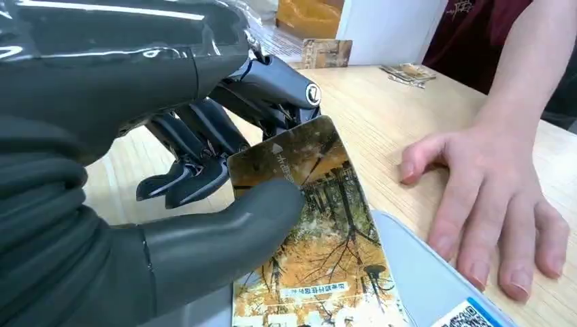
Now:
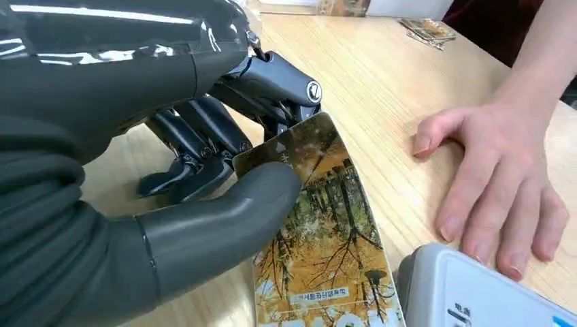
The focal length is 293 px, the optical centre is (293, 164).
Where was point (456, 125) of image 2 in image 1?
[438, 149]
